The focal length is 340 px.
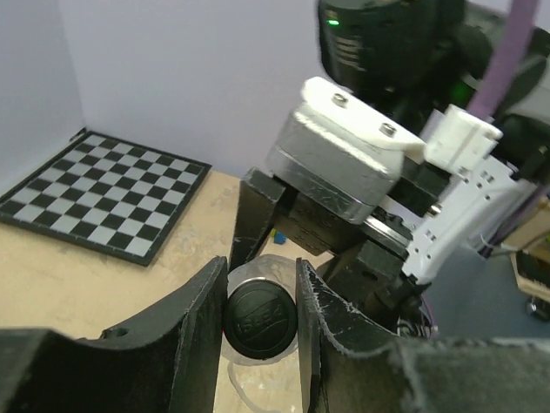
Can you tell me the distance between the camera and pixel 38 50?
2.262ft

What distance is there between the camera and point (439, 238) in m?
0.462

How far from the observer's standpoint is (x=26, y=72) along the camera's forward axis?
0.677 metres

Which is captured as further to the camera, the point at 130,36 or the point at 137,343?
the point at 130,36

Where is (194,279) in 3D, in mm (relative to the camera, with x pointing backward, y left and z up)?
(-115, 27, -25)

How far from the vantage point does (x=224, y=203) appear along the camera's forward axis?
75.8cm

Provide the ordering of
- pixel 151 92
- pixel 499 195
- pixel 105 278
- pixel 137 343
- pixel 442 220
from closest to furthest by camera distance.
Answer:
1. pixel 137 343
2. pixel 499 195
3. pixel 442 220
4. pixel 105 278
5. pixel 151 92

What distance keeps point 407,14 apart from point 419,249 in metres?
0.390

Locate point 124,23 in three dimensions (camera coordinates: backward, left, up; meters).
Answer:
(-0.695, 0.307, 0.374)

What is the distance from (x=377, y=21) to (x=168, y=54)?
0.661m

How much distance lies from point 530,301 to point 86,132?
1.056 metres

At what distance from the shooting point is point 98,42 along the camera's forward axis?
73.4 centimetres

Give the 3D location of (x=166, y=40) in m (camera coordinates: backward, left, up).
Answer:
(-0.695, 0.222, 0.339)

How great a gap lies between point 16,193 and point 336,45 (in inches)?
27.81

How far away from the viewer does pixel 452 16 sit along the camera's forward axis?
0.587ft

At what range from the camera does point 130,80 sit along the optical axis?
76.9 centimetres

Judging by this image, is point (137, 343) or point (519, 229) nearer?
point (137, 343)

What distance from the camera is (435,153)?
0.110 meters

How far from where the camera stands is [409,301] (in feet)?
1.641

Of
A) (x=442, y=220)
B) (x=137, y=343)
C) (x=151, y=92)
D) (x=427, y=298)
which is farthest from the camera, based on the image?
(x=151, y=92)

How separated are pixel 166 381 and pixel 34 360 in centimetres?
3.7

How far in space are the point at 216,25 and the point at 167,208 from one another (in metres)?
0.369

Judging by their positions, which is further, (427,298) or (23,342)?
(427,298)
